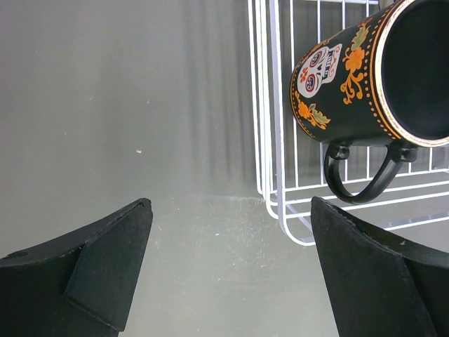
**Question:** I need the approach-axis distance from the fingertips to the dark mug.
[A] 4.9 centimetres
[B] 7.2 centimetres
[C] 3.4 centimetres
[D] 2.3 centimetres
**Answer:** [B]

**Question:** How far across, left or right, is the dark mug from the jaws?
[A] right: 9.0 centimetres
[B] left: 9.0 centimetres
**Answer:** [A]

